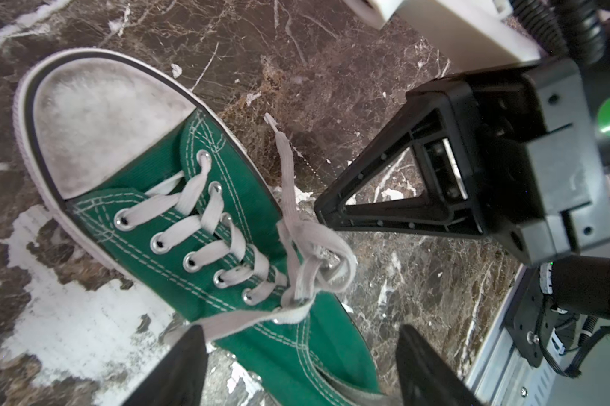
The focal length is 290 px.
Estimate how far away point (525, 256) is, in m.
0.108
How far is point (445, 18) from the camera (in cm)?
11.7
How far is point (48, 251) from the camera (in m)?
0.146
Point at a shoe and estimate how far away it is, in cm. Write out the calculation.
Position in the image: (149, 181)
Edge pixels: (36, 65), (360, 335)
Size in the image = √((360 - 36)² + (335 - 65)²) = 422 px
True size ≈ 22.0 cm
Depth = focal length × true size / size in the image = 290 × 22.0 / 422 = 15.1 cm
